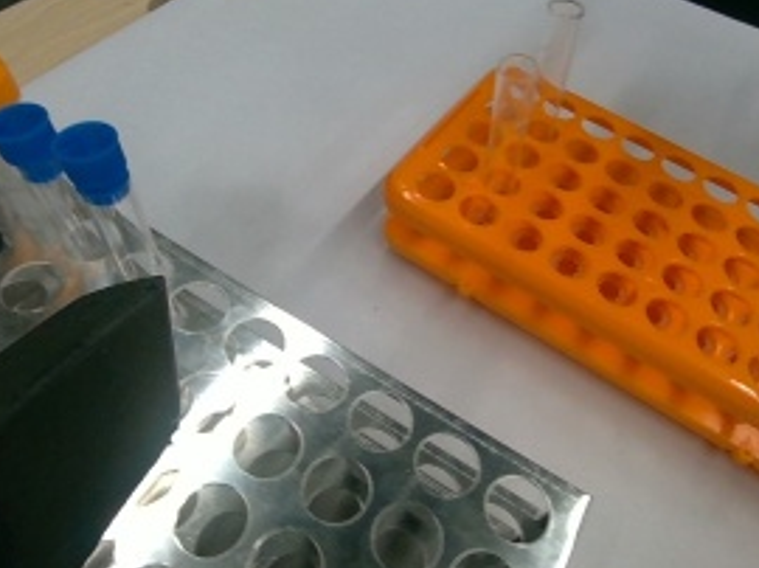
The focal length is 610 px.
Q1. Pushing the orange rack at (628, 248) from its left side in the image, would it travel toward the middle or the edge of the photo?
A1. The edge

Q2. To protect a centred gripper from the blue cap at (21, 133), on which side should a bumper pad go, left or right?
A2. Left

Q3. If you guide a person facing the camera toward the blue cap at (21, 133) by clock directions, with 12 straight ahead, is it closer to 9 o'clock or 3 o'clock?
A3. 3 o'clock

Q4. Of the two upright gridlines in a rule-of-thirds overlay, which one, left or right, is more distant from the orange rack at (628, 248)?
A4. Left

